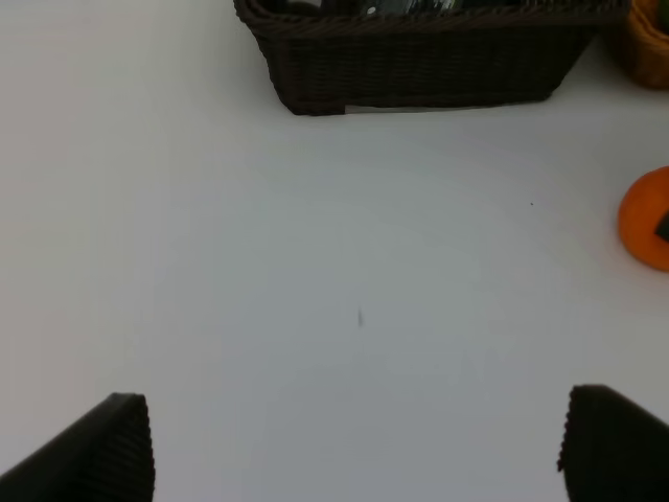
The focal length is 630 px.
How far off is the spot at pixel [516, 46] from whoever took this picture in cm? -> 49.4
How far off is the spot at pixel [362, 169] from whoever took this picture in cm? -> 50.8
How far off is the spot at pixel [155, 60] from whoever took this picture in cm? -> 57.1
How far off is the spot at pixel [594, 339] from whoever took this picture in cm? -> 42.8
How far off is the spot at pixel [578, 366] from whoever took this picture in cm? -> 41.5
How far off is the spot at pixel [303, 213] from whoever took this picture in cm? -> 47.9
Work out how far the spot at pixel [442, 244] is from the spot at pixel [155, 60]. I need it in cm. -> 31.0
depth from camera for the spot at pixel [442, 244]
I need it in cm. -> 46.9
